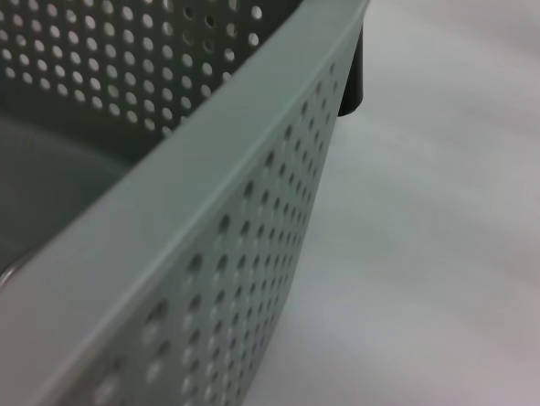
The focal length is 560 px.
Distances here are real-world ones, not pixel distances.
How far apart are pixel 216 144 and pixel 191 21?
0.560 feet

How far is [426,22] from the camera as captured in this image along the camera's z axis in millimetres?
467

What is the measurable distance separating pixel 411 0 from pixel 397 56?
0.109m

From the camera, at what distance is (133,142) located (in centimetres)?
27.5

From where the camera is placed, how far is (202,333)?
10.7 centimetres

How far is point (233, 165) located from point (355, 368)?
0.589 feet

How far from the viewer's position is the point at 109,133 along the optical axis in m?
0.279

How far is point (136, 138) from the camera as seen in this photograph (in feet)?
0.894

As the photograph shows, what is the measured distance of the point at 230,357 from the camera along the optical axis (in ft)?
0.469

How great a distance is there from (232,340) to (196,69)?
13.1 centimetres

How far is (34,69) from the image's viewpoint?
0.898ft

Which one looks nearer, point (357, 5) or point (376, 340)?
point (357, 5)

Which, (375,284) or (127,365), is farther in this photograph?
(375,284)

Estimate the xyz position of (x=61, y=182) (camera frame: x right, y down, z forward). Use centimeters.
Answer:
(-10.3, -1.0, 27.6)

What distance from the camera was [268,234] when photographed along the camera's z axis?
0.133 m

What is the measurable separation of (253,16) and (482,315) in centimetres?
16.2

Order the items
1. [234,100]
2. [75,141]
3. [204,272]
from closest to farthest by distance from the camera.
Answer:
[234,100] → [204,272] → [75,141]

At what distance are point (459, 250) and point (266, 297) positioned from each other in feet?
0.484

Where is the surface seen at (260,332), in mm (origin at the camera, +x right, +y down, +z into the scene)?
(-3, 42, 180)

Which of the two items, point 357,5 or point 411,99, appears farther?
point 411,99

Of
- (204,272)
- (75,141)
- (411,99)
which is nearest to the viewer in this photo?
(204,272)

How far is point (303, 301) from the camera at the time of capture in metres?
0.244

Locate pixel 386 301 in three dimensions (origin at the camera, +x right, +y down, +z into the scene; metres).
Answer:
(0.052, 0.044, 0.250)
